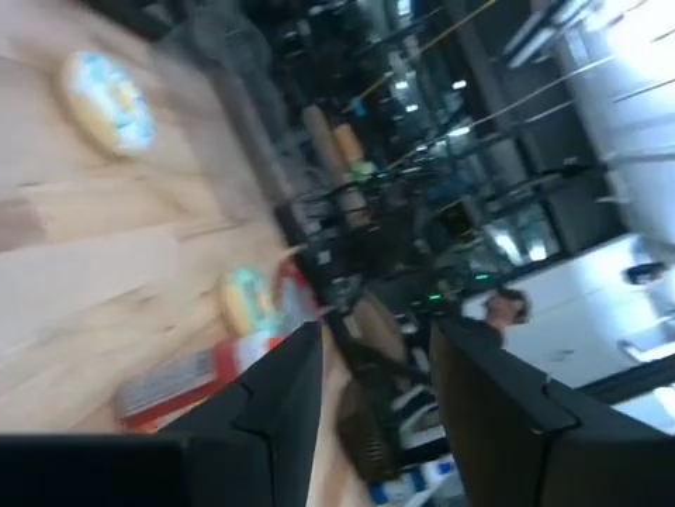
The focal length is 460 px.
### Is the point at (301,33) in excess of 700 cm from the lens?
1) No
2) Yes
1

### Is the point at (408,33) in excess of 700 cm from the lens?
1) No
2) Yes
1

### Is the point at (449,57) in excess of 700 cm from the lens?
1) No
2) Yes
1

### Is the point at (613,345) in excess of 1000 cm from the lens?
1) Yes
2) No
2

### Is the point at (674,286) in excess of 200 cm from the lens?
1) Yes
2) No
1

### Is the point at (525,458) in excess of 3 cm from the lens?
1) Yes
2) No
1

